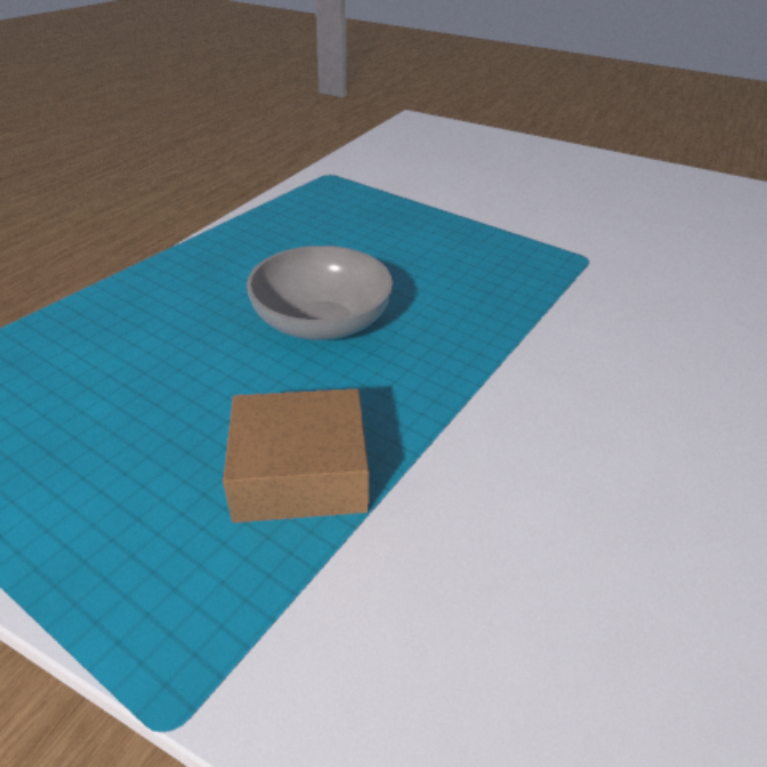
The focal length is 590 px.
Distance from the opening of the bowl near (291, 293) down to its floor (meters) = 0.04 meters
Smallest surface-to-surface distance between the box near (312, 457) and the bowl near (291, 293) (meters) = 0.08 meters
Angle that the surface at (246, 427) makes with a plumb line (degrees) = 90°
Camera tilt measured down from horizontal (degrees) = 41°
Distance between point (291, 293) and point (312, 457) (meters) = 0.24 meters
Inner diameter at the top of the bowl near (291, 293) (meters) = 0.12 meters
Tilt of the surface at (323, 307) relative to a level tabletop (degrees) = 2°
